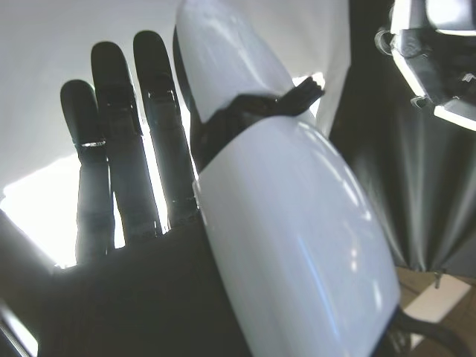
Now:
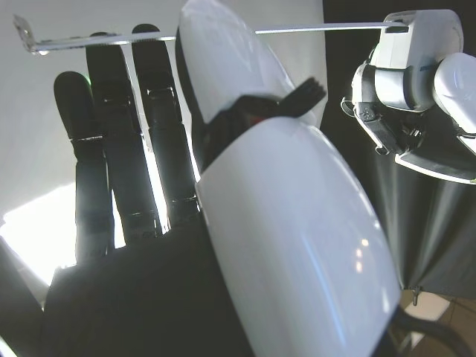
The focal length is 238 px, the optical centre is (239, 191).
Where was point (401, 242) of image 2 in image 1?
[424, 222]
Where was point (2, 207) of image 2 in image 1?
[3, 177]
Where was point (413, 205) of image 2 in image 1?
[440, 182]
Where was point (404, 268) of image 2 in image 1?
[426, 250]
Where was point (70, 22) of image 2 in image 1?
out of view
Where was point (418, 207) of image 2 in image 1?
[445, 184]
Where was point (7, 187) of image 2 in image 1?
[6, 156]
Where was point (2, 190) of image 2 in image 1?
[2, 159]
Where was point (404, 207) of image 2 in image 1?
[430, 184]
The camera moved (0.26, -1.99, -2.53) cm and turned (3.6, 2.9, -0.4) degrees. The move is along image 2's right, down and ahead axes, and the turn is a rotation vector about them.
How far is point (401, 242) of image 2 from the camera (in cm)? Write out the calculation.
Match in image 1: (424, 222)
Lens distortion: too large to triangulate
Depth by eye ≈ 60.0 cm
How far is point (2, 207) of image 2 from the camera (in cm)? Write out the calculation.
Match in image 1: (3, 177)
Lens distortion: too large to triangulate
Depth by eye ≈ 25.8 cm
